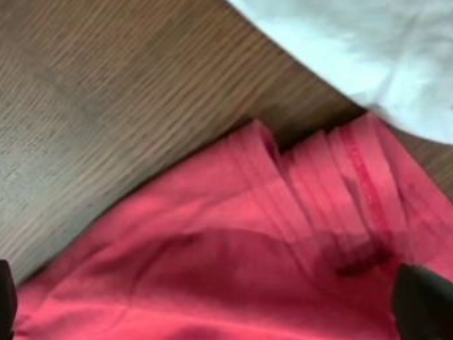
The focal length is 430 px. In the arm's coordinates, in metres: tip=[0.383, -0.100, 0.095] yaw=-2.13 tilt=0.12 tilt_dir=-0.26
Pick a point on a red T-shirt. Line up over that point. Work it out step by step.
Red T-shirt: pixel (233, 270)
Spot straight below the gripper: (221, 131)
Error right in the image ~ 0.007 m
Error up in the image ~ -0.068 m
Image right, in the arm's axes = (cos(yaw), sin(yaw)) = (cos(-2.13), sin(-2.13)) = (-0.531, -0.848)
Image up, in the arm's axes = (-sin(yaw), cos(yaw)) = (0.848, -0.531)
Move = error right * image right + error up * image up = 0.007 * (-0.531, -0.848) + (-0.068) * (0.848, -0.531) = (-0.061, 0.030) m
Target = tip + move = (0.383, -0.100) + (-0.061, 0.030) = (0.322, -0.070) m
Length of the move = sqrt((-0.061)**2 + 0.030**2) = 0.068 m
Lined up already (within 0.02 m)? 0.068 >= 0.02, so no
